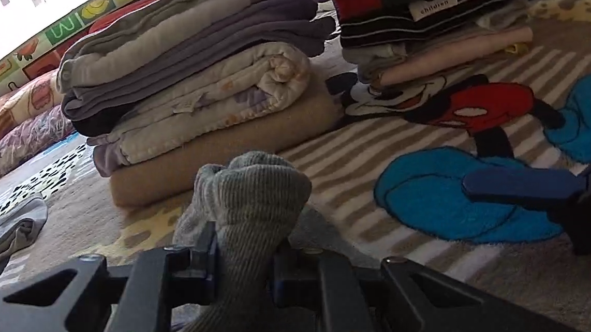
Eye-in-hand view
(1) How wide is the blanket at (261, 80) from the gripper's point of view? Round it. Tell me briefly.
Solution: Measured across, the blanket at (261, 80) comes to 6cm.
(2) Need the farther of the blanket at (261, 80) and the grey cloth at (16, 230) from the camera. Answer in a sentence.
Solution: Of the blanket at (261, 80) and the grey cloth at (16, 230), the more remote from the camera is the grey cloth.
